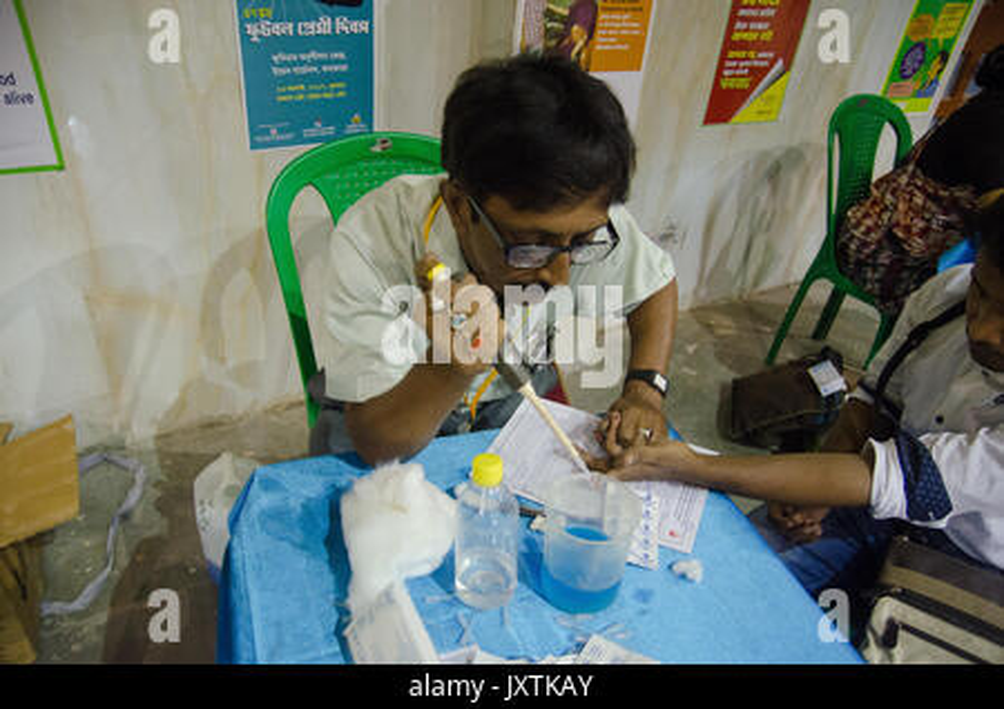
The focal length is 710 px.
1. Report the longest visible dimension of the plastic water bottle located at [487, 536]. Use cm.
~14.8 centimeters
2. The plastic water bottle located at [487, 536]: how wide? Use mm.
~58 millimeters
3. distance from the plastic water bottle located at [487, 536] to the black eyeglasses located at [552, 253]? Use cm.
~29.0 centimeters
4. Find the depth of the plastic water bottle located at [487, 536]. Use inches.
~27.1 inches
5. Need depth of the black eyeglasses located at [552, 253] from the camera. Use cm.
~72.1 centimeters
